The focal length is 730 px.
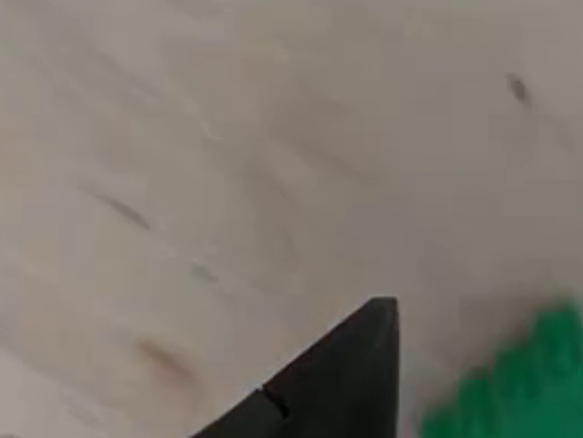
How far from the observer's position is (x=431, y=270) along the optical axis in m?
0.202

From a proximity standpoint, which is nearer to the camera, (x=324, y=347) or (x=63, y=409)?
(x=324, y=347)

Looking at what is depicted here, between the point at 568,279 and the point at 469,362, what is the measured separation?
0.128ft

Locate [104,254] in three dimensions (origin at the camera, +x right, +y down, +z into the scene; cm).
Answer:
(-5.1, 1.0, 21.6)

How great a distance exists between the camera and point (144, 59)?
192mm

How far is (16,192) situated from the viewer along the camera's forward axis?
0.212m

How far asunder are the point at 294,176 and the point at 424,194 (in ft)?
0.116

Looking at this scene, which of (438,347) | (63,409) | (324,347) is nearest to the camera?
(324,347)

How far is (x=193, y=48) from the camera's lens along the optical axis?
0.617 feet

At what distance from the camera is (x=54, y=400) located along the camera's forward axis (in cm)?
23.8

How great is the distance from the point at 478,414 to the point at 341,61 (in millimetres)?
103

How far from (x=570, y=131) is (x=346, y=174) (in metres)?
0.061

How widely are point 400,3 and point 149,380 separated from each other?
0.440 feet

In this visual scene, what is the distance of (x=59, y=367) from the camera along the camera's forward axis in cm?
23.3

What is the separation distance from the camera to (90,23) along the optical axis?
19.0 centimetres

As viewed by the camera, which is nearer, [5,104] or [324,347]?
[324,347]

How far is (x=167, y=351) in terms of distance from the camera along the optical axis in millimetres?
225

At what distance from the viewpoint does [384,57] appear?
0.181 metres

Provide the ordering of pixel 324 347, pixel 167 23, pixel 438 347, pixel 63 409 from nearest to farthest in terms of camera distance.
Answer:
1. pixel 324 347
2. pixel 167 23
3. pixel 438 347
4. pixel 63 409

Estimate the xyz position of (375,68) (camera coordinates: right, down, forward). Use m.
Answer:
(0.022, -0.038, 0.183)

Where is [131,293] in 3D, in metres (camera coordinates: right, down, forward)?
(-0.044, 0.021, 0.219)

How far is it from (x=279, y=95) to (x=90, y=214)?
0.063 meters

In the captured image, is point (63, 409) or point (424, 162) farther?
point (63, 409)
